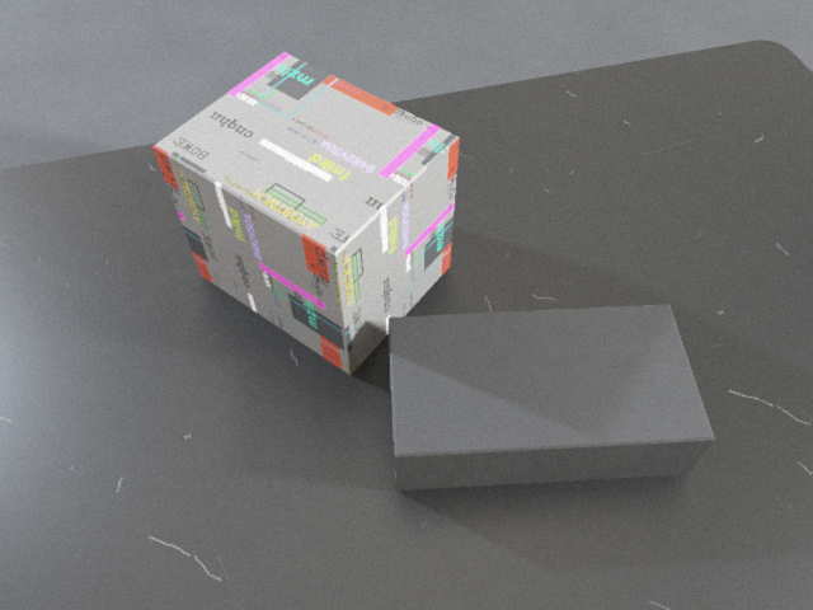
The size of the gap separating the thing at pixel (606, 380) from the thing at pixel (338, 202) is 0.8cm.
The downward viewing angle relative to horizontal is 54°.
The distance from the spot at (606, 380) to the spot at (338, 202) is 11.6cm.
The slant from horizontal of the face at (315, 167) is 0°.
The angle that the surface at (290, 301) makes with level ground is 90°.
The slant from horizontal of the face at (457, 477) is 90°.
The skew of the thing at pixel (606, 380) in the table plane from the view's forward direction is 87°.
